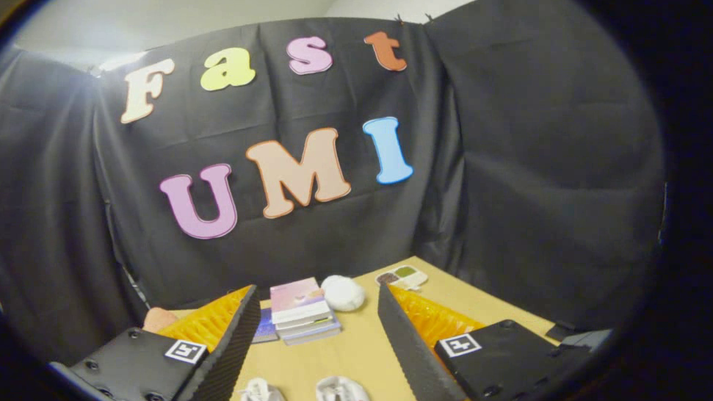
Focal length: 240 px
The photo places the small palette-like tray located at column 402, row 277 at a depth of 30.9 inches.
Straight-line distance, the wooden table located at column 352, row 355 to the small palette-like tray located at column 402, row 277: 14.6 inches.
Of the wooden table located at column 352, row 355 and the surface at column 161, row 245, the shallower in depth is the wooden table located at column 352, row 355.
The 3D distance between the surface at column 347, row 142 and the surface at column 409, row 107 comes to 14.6 inches.
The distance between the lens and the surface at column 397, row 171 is 40.4 inches.
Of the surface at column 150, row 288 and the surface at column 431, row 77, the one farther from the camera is the surface at column 431, row 77.
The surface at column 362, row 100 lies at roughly 37.9 inches from the camera.
